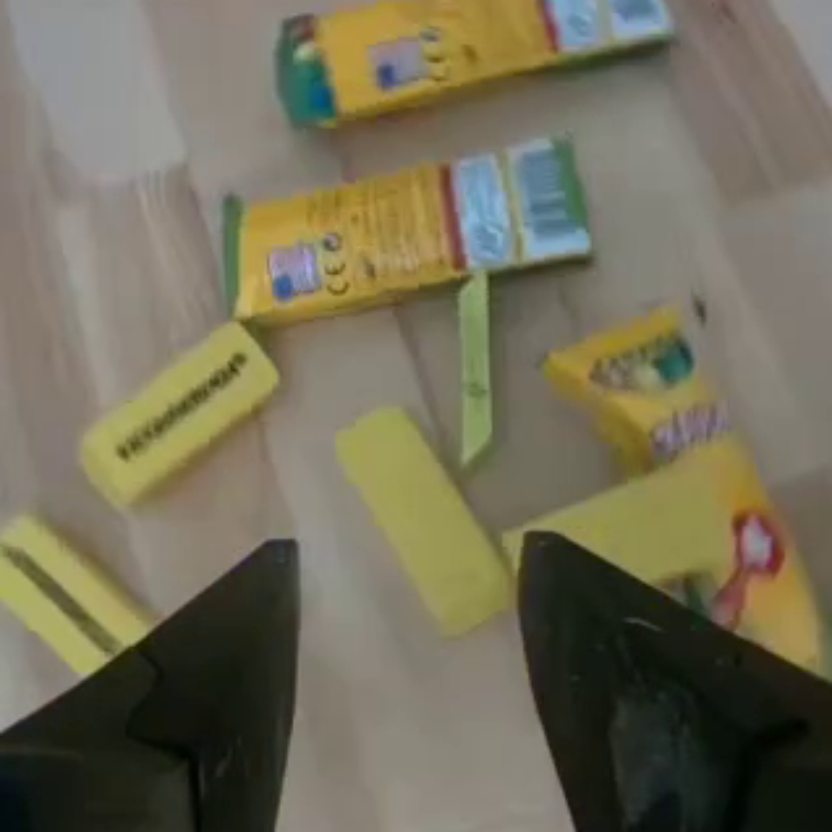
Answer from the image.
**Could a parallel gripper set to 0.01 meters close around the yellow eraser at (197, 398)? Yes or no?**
no

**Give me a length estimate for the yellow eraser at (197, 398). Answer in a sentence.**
That's around 0.060 meters.

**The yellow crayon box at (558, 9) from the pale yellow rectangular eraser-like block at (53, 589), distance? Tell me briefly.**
About 0.216 meters, straight-line.

